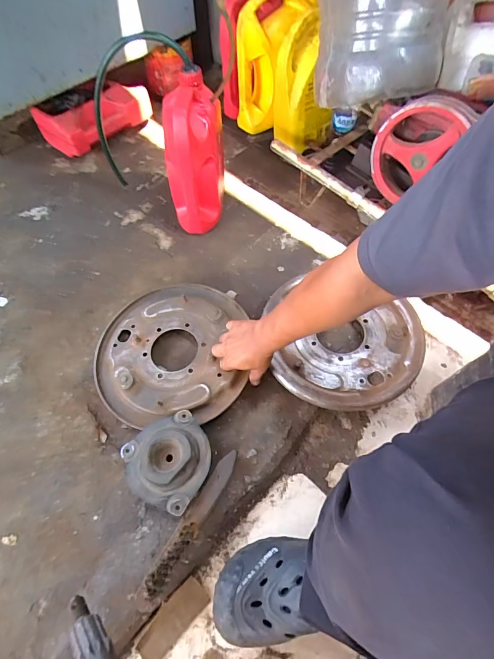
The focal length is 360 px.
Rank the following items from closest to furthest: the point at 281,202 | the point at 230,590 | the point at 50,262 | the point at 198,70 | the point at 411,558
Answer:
the point at 411,558 < the point at 230,590 < the point at 198,70 < the point at 50,262 < the point at 281,202

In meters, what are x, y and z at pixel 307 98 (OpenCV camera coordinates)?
(0.140, -0.533, 0.824)

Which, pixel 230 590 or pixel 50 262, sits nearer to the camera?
pixel 230 590

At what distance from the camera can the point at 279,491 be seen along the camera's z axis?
0.596 m

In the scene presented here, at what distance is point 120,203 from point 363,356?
687 mm

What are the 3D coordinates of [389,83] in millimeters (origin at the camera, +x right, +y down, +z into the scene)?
(248, -428, 622)

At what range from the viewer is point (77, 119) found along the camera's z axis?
2.896 feet

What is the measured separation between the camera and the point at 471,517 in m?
0.158

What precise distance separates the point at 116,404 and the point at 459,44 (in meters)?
0.884

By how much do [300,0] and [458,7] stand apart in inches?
14.00

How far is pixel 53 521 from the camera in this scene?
0.550 metres

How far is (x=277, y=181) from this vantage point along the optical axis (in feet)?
3.117

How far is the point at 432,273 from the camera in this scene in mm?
295

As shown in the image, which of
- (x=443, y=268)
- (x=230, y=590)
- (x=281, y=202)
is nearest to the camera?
(x=443, y=268)

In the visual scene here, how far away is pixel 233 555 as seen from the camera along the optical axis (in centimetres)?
53.2

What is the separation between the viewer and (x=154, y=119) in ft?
3.387

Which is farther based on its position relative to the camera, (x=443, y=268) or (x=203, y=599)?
(x=203, y=599)

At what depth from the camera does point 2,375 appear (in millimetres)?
665

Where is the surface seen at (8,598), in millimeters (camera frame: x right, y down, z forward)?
(-334, 377, 501)

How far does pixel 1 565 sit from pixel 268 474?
0.414 m

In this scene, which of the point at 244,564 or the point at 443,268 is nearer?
the point at 443,268

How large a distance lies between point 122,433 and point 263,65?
884mm

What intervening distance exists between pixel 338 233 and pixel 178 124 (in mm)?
422
